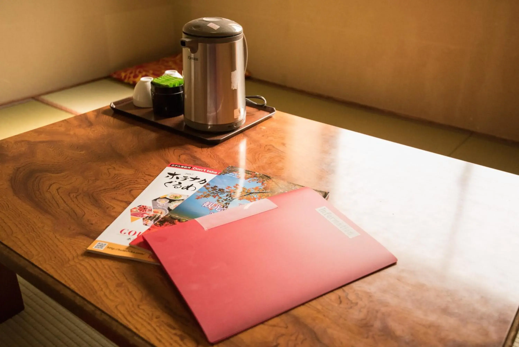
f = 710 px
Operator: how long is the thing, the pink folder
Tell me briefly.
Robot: around 32 centimetres
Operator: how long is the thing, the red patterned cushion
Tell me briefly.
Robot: around 53 centimetres
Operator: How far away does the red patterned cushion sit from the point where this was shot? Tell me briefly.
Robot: Looks like 269 centimetres.
